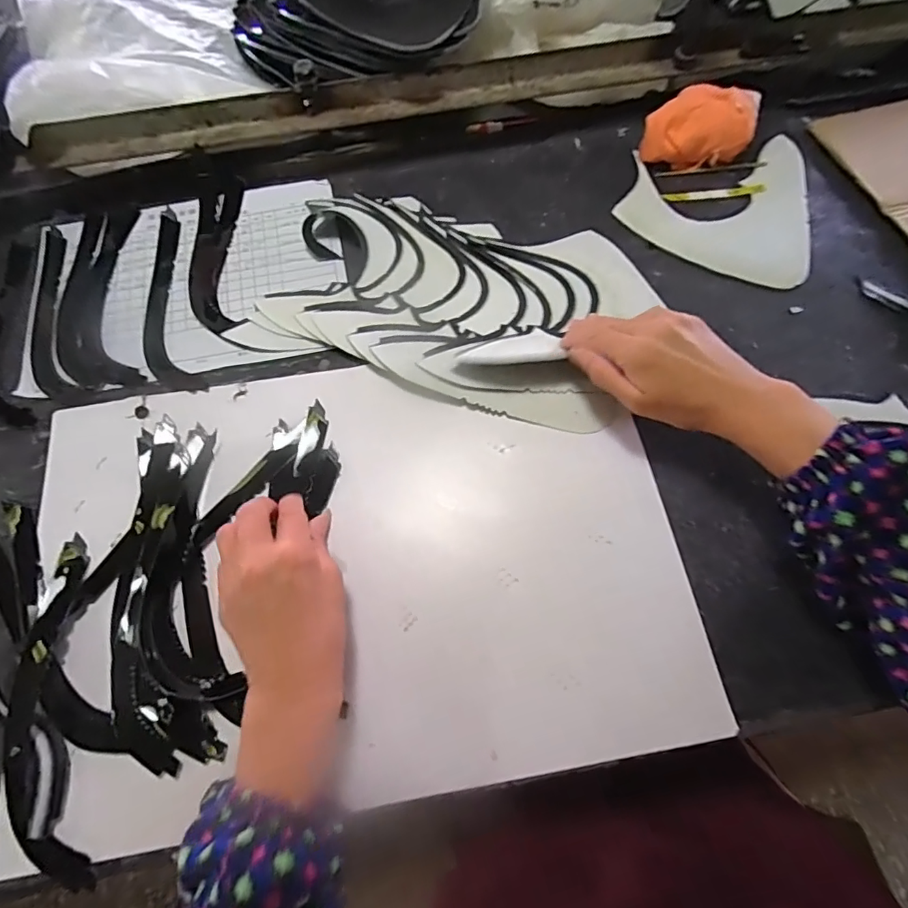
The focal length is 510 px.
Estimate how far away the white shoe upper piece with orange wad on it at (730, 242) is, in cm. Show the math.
Opposite edges: (612, 213), (809, 213)
True size ≈ 19.3 cm
Size in pixels = 809 - 612 = 197 px
Depth = focal length · true size / size in pixels = 510 · 19.3 / 197 = 50.0 cm
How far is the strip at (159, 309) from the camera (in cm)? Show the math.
Opposite edges: (163, 210), (194, 392)
True size ≈ 16.9 cm
Size in pixels = √((194 - 163)² + (392 - 210)²) = 185 px
Depth = focal length · true size / size in pixels = 510 · 16.9 / 185 = 46.6 cm
